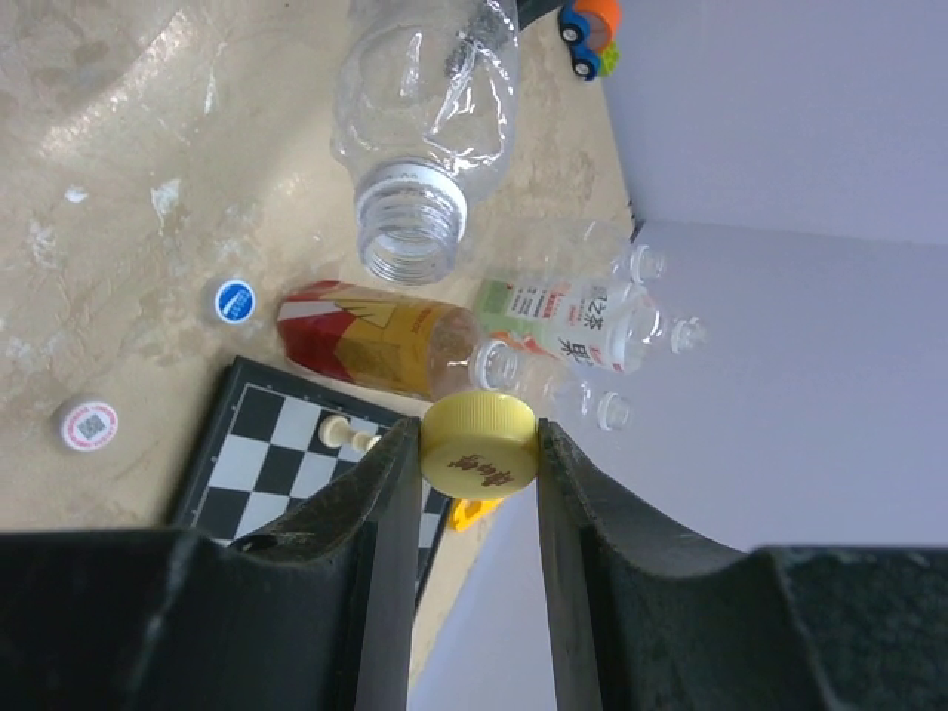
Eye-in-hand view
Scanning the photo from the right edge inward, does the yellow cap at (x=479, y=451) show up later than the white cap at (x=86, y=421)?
No
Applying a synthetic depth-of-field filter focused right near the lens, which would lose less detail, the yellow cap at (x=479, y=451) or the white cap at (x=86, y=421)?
The yellow cap
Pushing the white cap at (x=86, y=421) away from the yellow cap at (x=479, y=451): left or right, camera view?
Left
